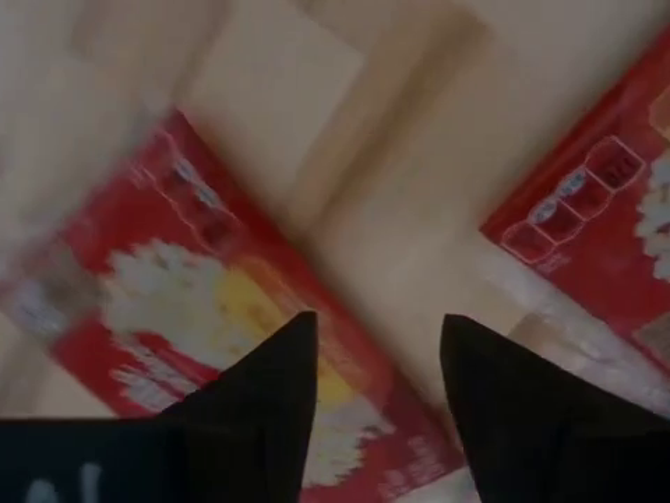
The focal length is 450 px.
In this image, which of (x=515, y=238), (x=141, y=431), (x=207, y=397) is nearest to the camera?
(x=141, y=431)

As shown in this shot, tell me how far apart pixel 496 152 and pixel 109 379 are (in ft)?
0.60

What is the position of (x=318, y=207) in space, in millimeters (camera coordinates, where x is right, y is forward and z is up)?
(-6, 173, 17)

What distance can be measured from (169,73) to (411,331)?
134mm

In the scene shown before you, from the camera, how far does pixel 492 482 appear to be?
78 millimetres

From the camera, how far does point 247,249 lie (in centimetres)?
17.0

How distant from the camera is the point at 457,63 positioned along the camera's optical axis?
0.501 feet

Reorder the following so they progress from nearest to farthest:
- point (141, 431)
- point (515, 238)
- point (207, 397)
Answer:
point (141, 431) → point (207, 397) → point (515, 238)

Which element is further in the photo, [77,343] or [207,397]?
[77,343]

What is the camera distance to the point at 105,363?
19.3 cm

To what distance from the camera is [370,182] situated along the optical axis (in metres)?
0.17

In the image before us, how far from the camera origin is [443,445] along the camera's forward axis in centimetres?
18.8

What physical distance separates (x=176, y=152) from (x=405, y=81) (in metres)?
0.08

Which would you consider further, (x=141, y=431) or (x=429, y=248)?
(x=429, y=248)

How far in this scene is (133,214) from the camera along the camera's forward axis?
170 mm

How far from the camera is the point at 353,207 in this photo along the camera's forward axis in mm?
172

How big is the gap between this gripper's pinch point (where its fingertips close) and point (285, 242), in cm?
7.4

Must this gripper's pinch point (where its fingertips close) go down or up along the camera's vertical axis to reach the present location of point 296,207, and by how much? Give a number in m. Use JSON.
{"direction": "up", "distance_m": 0.037}

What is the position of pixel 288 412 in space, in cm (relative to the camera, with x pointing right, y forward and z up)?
(-0.7, 7.1, -2.5)

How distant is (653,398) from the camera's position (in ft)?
0.56

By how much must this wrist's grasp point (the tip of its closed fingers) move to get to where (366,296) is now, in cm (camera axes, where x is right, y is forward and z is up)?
(0.1, 7.5, 0.2)

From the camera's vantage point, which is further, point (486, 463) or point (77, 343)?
point (77, 343)

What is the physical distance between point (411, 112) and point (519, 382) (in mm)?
114

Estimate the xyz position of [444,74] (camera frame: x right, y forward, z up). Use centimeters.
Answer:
(3.8, 15.4, 6.1)

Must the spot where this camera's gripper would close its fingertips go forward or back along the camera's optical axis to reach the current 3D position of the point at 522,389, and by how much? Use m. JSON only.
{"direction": "back", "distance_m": 0.042}

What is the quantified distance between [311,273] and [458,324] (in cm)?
8.8

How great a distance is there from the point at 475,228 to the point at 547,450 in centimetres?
11.6
